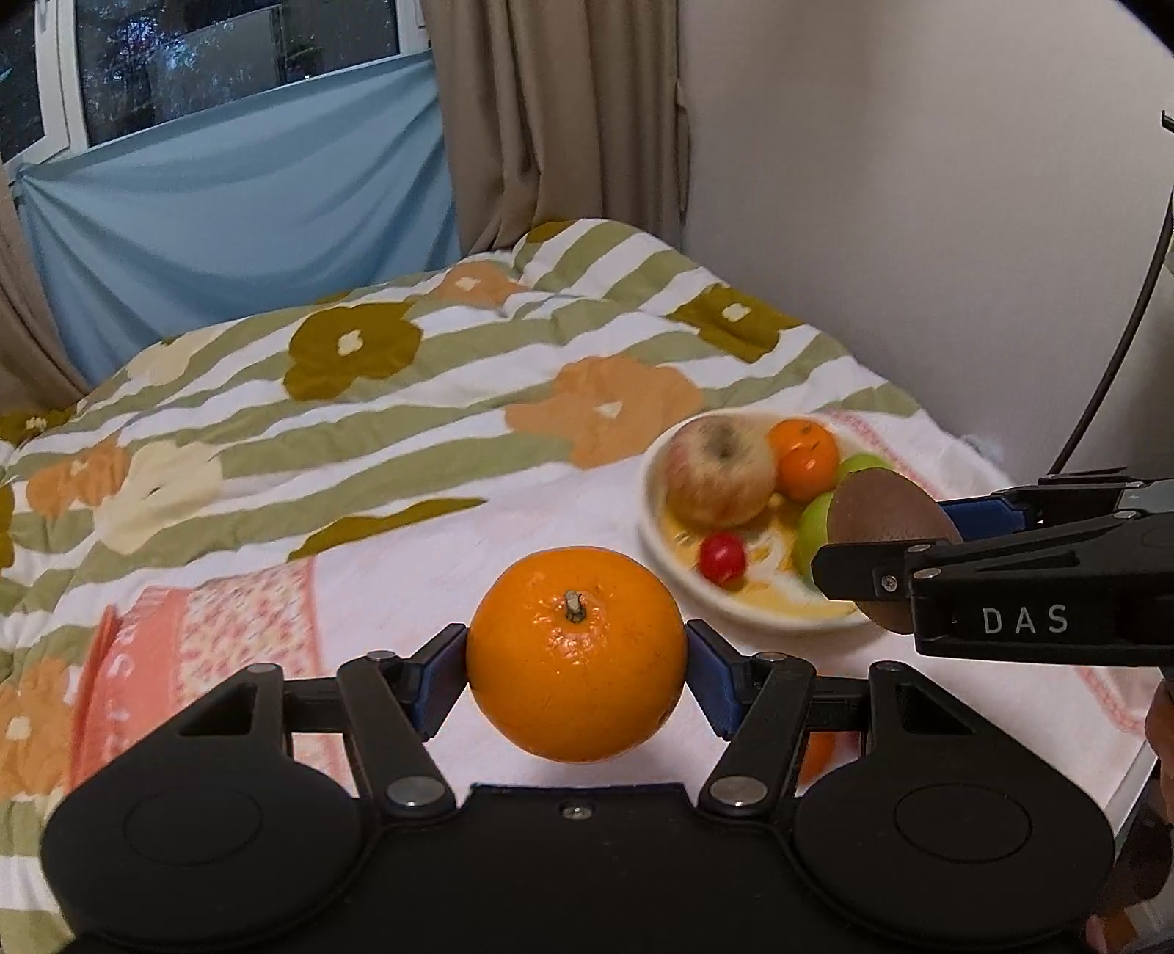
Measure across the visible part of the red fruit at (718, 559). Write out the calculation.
Real span ~ 2.8 cm
Opposite edges: (698, 559), (746, 559)
Span in the image = 746 - 698 = 48 px
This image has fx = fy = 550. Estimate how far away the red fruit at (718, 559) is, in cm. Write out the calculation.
Distance from the camera = focal length * real span / span in the image = 550 * 2.8 / 48 = 32.1 cm
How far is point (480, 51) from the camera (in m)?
0.866
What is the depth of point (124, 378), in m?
0.916
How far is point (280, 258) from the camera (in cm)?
116.3
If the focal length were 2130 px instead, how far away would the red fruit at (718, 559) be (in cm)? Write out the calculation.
Distance from the camera = focal length * real span / span in the image = 2130 * 2.8 / 48 = 124.2 cm
